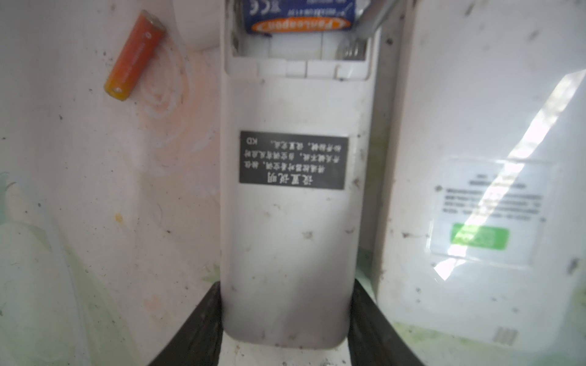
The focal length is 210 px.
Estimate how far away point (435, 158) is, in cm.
6.5
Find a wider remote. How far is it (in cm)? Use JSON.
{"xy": [476, 190], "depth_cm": 6.3}
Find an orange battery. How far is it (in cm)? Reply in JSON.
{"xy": [135, 55], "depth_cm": 10.0}
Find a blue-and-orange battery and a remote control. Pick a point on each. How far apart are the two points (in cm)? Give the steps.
Blue-and-orange battery: at (298, 12), depth ≈ 6.6 cm
Remote control: at (292, 222), depth ≈ 7.3 cm
Offset in the image plane ≈ 6.5 cm
Depth offset = 7.3 − 6.6 = 0.7 cm
Distance = √(offset in the image plane² + depth offset²) = √(6.5² + 0.7²) = 6.5 cm
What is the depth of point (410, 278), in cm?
7.3
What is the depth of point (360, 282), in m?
0.097
